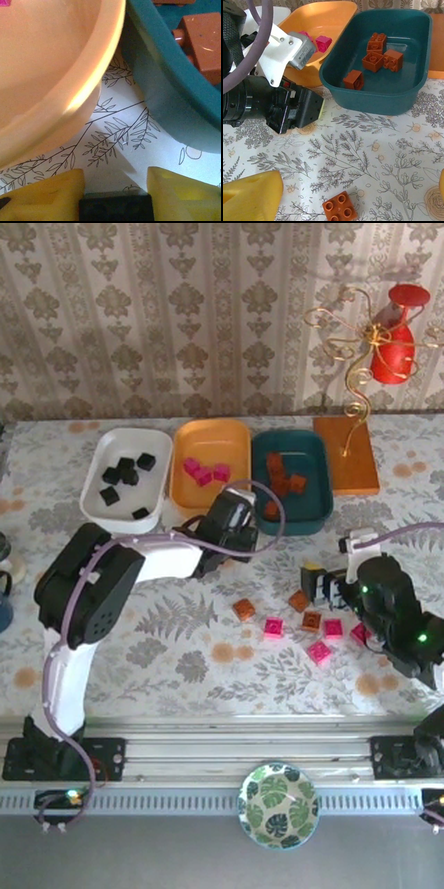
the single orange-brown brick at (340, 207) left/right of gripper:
left
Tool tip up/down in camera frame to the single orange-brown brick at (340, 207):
down
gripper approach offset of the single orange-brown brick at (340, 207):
6.9cm
